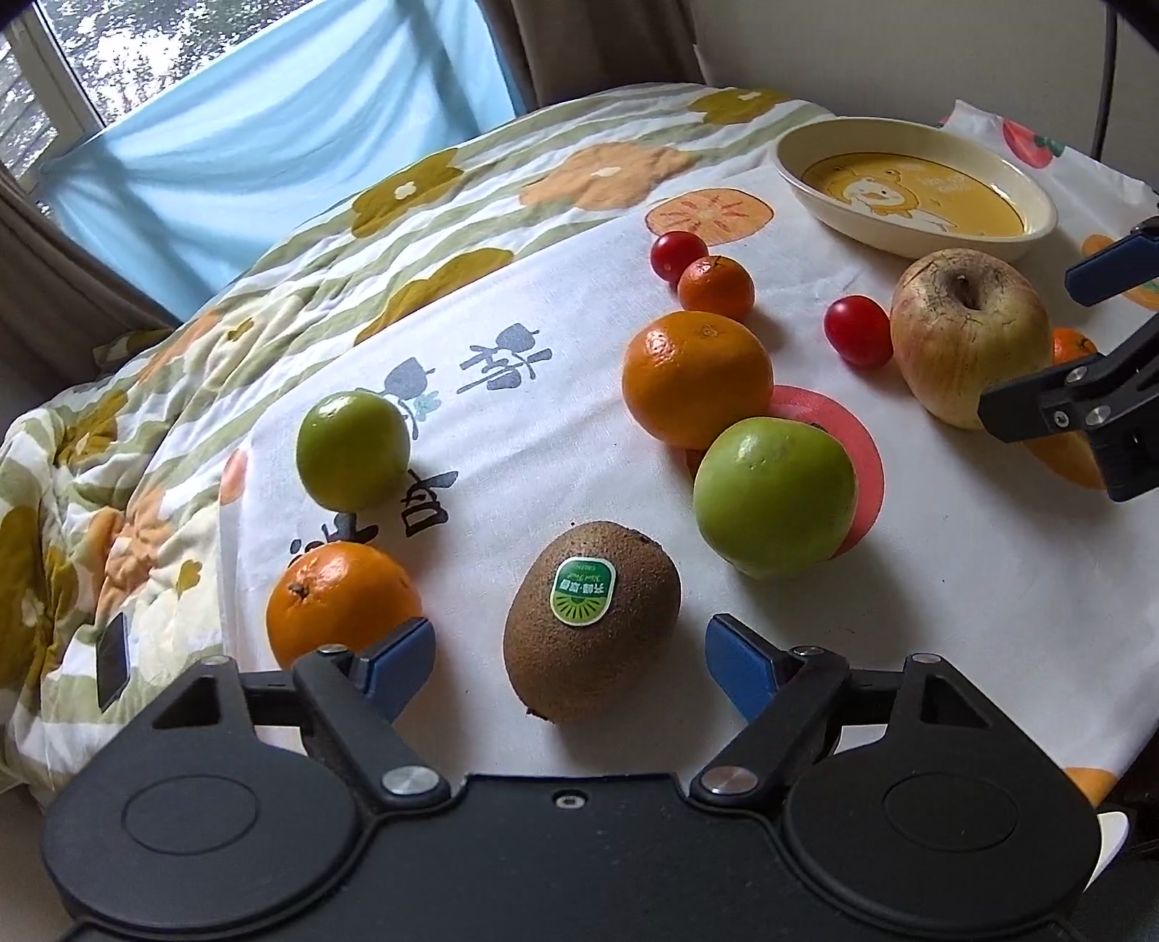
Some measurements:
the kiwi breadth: 6.1 centimetres.
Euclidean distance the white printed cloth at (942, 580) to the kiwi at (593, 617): 12.3 centimetres.
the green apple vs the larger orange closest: The green apple.
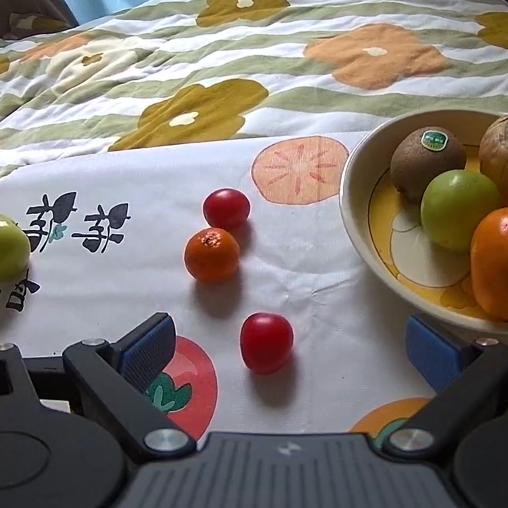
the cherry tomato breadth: 3.0 centimetres.
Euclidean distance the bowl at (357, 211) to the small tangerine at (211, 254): 9.8 centimetres.
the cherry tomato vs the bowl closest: The cherry tomato.
